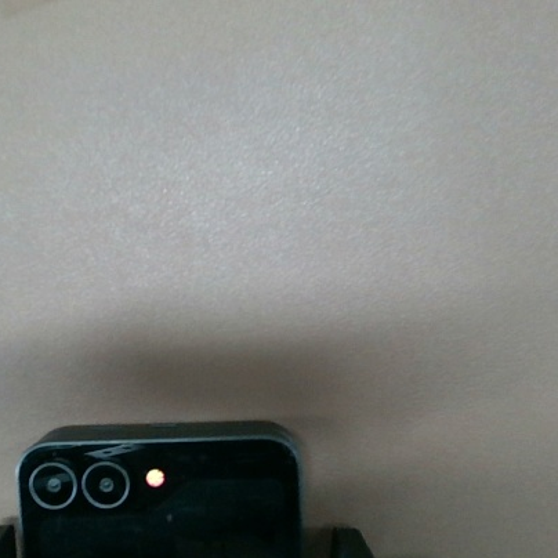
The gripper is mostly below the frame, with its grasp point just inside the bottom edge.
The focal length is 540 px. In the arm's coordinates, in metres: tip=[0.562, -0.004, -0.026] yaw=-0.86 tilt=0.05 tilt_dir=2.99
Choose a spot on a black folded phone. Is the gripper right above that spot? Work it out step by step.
Black folded phone: at (158, 546)
Spot straight below the gripper: (175, 539)
Error right in the image: about -0.001 m
Error up in the image: about 0.014 m
Image right, in the arm's axes = (cos(yaw), sin(yaw)) = (cos(-0.86), sin(-0.86)) = (0.652, -0.758)
Image up, in the arm's axes = (-sin(yaw), cos(yaw)) = (0.758, 0.652)
Move = error right * image right + error up * image up = -0.001 * (0.652, -0.758) + 0.014 * (0.758, 0.652) = (0.010, 0.010) m
Goal = tip + move = (0.562, -0.004) + (0.010, 0.010) = (0.572, 0.006) m
Distance to move = sqrt(0.010^2 + 0.010^2) = 0.014 m
Lined up (within 0.02 m)? 0.014 < 0.02, so yes
